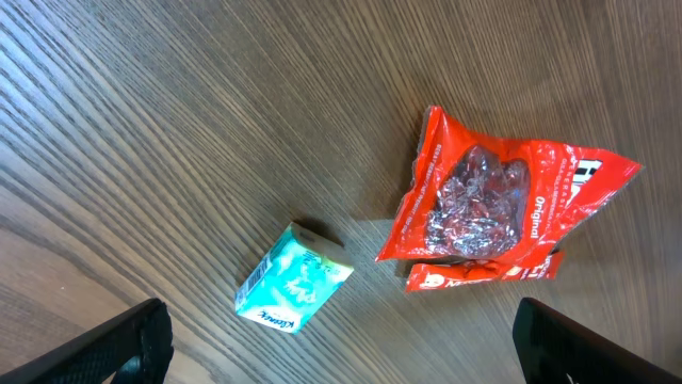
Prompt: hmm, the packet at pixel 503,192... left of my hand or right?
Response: right

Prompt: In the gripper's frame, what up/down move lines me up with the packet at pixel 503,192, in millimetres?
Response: down by 27

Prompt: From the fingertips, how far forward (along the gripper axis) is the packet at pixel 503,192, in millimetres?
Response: 132

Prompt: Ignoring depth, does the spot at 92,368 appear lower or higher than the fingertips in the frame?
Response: lower

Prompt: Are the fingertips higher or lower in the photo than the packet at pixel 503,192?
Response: lower

